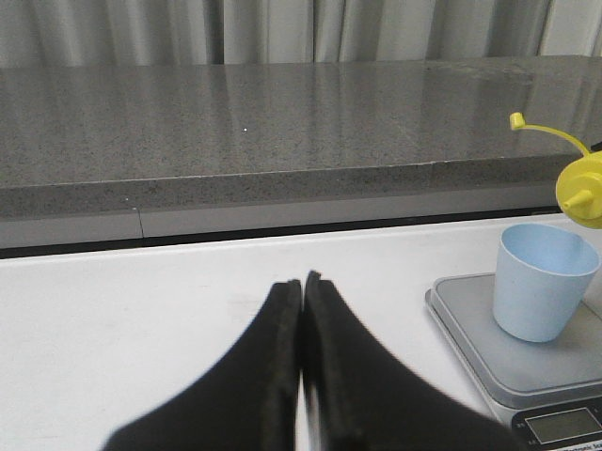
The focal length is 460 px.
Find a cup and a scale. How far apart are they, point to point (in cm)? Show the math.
Cup: at (542, 293), depth ≈ 36.1 cm
Scale: at (527, 348), depth ≈ 39.3 cm
Gap across the image ≈ 5.2 cm
Depth gap = 39.3 - 36.1 = 3.2 cm
Total distance = sqrt(gap across the image^2 + depth gap^2) = sqrt(5.2^2 + 3.2^2) = 6.1 cm
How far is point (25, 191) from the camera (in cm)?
52.6
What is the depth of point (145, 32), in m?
1.040
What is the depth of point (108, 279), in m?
0.531
